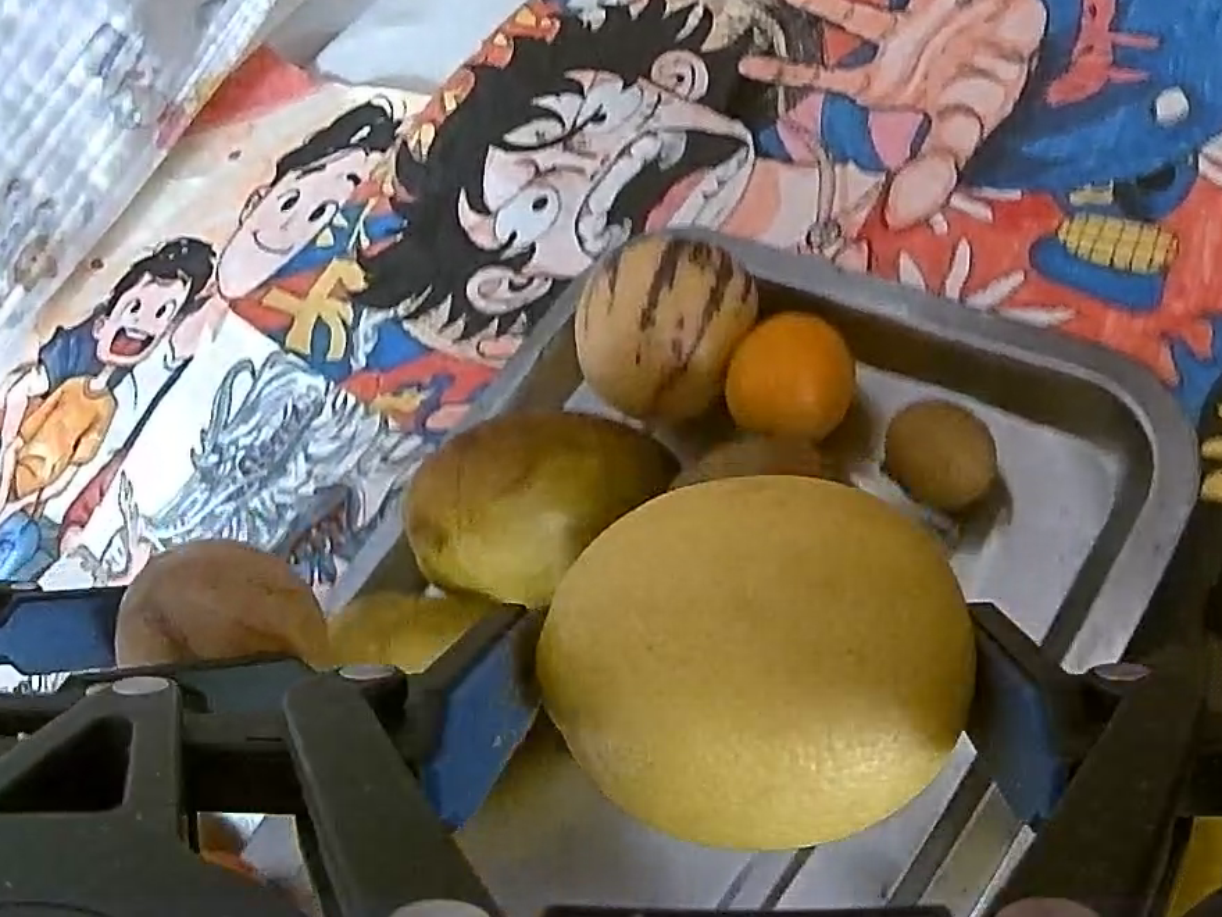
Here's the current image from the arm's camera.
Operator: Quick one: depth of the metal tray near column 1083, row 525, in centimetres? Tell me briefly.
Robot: Estimated at 23.3 centimetres.
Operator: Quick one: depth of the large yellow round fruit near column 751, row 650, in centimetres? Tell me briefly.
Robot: Estimated at 11.2 centimetres.
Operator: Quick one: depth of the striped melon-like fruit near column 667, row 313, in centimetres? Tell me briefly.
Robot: Estimated at 26.4 centimetres.
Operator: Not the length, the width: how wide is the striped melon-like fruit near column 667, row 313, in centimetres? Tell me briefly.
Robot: Around 4.2 centimetres, I'd say.
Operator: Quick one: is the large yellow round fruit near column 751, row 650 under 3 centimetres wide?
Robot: No.
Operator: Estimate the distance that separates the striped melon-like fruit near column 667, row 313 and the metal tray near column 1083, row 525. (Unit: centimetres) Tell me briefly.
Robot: It comes to 11.6 centimetres.
